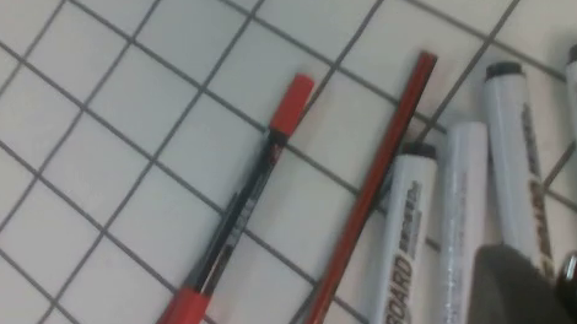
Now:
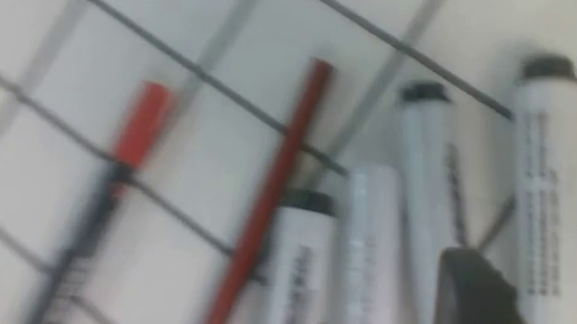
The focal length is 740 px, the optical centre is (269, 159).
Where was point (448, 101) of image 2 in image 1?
[522, 74]
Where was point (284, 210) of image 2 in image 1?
[399, 157]
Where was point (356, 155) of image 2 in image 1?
[453, 116]
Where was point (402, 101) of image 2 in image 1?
[487, 76]
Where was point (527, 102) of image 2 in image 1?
[576, 75]
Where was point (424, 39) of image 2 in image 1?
[503, 33]
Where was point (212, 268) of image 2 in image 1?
[344, 204]
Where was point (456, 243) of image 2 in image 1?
[530, 174]
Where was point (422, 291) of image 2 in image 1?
[504, 211]
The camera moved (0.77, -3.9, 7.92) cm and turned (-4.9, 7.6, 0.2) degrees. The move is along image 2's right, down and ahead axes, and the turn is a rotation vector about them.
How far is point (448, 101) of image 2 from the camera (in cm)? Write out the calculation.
In image 1: (522, 74)
Lens distortion: small
With the camera's turn undone = (522, 74) rotated by (4.9, -7.6, -0.2) degrees = (419, 12)
Shift in y = 12 - 101 = -89 px
Pixels from centre = 12 - 159 = -147 px
Depth = (focal length * move down - pixels from centre * move ahead) / shift = (740 * (-3.9) - (-147) * 7.92) / (-89) = (-2886 - (-1164.24)) / (-89) = -1721.76 / (-89) = 19.3 cm
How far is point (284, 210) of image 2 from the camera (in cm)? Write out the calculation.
In image 1: (399, 157)
Lens distortion: small
With the camera's turn undone = (399, 157) rotated by (4.9, -7.6, -0.2) degrees = (300, 94)
Shift in y = 94 - 210 = -116 px
Pixels from centre = 94 - 159 = -65 px
Depth = (focal length * move down - pixels from centre * move ahead) / shift = (740 * (-3.9) - (-65) * 7.92) / (-116) = (-2886 - (-514.8)) / (-116) = -2371.2 / (-116) = 20.4 cm
